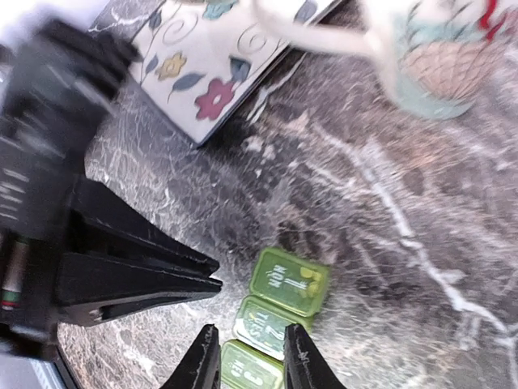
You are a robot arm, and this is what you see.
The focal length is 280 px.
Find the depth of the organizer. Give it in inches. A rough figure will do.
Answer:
About 5in
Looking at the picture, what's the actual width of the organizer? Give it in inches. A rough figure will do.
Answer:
About 1in
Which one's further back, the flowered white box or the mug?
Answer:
The flowered white box
